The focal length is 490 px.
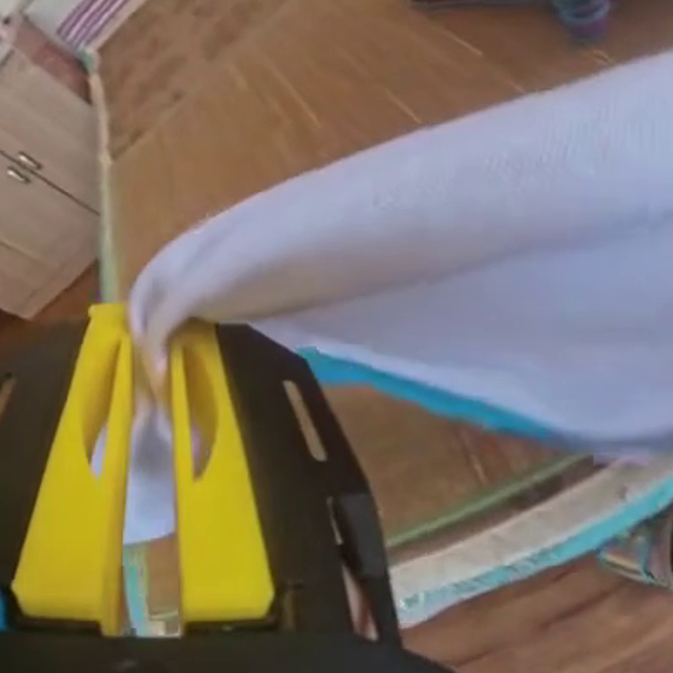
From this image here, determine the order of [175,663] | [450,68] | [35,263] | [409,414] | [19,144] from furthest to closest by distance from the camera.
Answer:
[35,263]
[19,144]
[450,68]
[409,414]
[175,663]

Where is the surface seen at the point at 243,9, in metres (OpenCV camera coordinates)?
(-0.195, -0.888, 1.145)

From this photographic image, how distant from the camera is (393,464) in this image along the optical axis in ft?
1.70

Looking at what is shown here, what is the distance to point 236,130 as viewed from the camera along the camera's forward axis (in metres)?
0.92

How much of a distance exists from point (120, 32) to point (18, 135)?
63.2cm

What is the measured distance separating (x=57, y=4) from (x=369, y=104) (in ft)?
5.68

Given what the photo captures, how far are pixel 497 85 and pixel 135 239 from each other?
734 millimetres

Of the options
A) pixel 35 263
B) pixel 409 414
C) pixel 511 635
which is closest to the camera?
pixel 409 414

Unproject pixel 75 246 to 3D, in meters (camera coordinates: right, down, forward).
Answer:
(-1.187, -0.419, 2.002)

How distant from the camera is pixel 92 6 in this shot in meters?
1.59

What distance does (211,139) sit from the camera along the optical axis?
37.56 inches

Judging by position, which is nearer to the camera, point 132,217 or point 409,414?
point 409,414

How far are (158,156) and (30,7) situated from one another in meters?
1.33

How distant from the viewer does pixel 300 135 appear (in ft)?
2.67

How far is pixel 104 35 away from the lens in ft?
5.52

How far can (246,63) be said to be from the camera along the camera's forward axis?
1.01m

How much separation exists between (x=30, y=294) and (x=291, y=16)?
192.4 centimetres

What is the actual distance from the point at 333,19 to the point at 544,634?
1.30m

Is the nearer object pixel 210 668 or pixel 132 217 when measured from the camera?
pixel 210 668

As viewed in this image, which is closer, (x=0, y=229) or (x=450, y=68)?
(x=450, y=68)

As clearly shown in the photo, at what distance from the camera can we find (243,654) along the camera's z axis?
0.05 metres

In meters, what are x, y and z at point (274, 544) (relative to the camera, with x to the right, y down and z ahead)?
(-0.008, 0.031, 0.071)

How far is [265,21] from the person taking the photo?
105.1 centimetres
